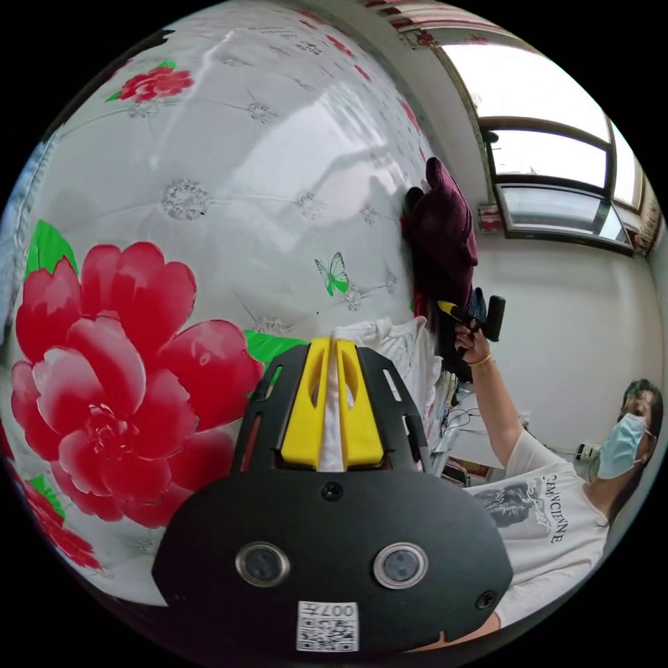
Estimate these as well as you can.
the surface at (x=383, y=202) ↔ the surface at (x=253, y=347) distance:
14.8 inches
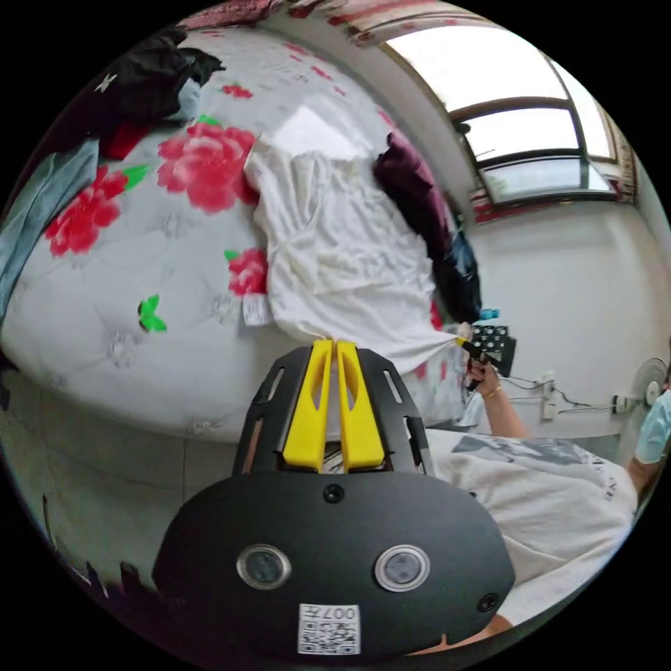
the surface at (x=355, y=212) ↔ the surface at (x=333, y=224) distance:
4.6 inches
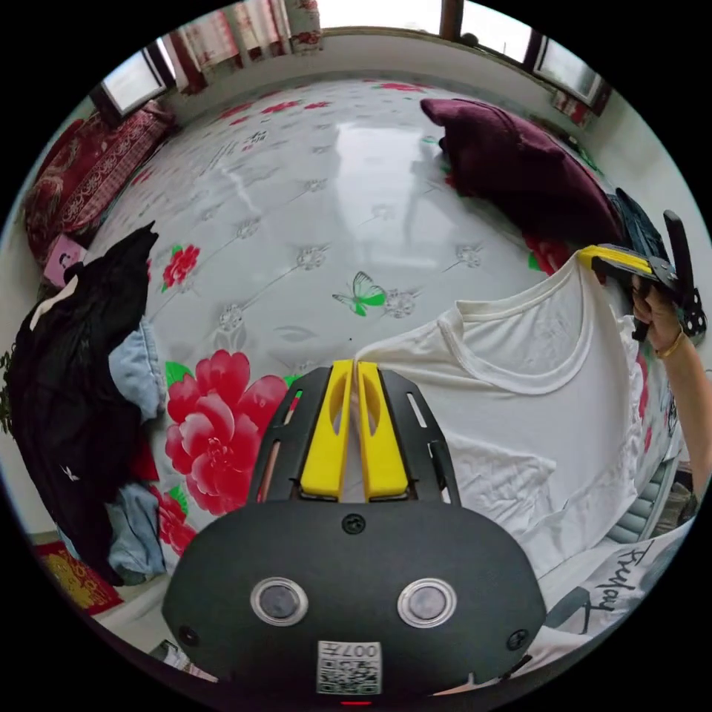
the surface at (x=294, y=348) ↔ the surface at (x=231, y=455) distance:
6.3 inches
